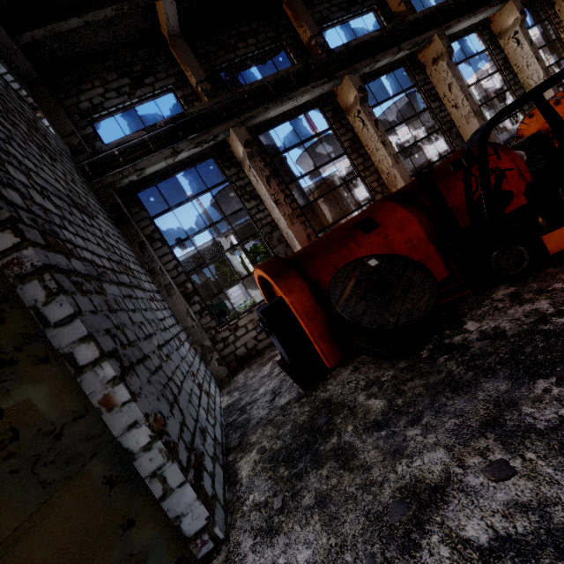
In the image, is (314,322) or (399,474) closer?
(399,474)

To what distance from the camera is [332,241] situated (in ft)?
19.0

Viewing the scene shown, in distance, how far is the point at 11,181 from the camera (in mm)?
3064

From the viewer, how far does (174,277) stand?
29.1 feet

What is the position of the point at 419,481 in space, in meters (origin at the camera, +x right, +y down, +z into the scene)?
(1.11, 1.62, 2.29)

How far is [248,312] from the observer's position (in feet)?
30.5

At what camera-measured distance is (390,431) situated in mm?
3059

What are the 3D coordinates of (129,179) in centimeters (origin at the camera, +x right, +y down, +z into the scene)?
(-438, -296, 813)

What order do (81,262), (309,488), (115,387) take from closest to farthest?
(115,387) → (309,488) → (81,262)

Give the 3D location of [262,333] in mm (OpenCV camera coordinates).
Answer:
(-656, 1707, 9336)

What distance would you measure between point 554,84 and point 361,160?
23.9 ft

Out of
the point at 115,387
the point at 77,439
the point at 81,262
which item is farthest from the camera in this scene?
the point at 81,262

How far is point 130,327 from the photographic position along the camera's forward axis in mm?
3910

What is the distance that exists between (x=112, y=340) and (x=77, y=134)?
8.24 m

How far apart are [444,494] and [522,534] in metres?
0.49

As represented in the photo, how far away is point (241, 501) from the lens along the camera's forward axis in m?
3.33

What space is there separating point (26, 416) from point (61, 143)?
7.92m

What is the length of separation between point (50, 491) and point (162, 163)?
8.23 m

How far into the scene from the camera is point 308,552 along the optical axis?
2.32 metres

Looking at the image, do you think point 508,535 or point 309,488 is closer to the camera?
point 508,535

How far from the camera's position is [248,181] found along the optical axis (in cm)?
964

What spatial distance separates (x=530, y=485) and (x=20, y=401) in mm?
3721

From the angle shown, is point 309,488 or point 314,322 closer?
point 309,488
